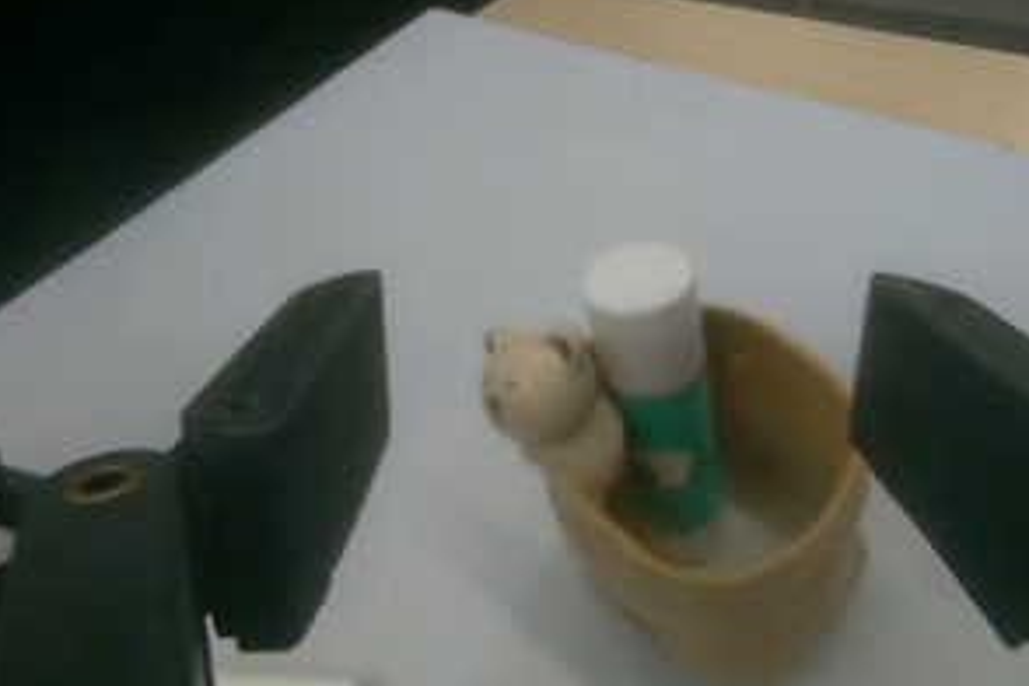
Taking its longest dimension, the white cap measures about 33 mm.
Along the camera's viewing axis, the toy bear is 166 mm out.
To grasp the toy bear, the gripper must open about 30 mm.
